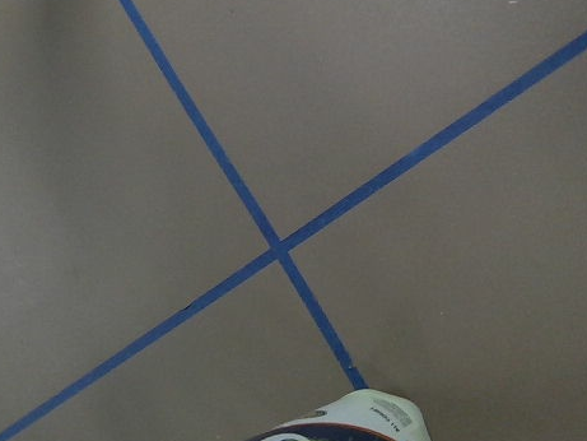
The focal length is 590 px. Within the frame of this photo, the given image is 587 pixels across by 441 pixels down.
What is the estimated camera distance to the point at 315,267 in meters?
0.449

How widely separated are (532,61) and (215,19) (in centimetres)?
24.7

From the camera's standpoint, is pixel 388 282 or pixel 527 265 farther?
pixel 388 282

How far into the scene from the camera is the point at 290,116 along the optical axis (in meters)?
0.463

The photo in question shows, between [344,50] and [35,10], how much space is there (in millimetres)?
311

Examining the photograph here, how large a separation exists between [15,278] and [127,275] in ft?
0.419

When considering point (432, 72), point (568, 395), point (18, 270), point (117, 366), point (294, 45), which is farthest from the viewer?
point (18, 270)

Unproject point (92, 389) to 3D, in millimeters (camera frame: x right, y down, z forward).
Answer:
(-179, 151, 512)

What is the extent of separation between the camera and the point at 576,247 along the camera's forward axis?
391 millimetres

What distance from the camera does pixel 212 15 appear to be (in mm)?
492

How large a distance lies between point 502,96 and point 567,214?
91 millimetres

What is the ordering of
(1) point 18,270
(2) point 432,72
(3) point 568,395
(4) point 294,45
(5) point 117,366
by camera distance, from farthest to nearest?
(1) point 18,270, (5) point 117,366, (4) point 294,45, (2) point 432,72, (3) point 568,395

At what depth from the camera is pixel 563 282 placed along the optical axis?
39.2 cm

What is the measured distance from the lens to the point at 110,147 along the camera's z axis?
1.702 feet

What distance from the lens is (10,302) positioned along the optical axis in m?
0.548

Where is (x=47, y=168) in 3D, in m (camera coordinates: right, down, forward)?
(-0.229, -0.048, 0.541)

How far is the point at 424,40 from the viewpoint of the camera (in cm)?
43.2

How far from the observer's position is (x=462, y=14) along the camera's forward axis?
425mm

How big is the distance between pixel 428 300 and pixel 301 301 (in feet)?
0.313

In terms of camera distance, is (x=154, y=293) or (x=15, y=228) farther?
(x=15, y=228)

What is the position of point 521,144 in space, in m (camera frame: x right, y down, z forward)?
(0.154, -0.051, 0.406)

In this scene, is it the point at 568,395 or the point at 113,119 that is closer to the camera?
the point at 568,395

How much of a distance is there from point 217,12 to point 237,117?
0.300 ft
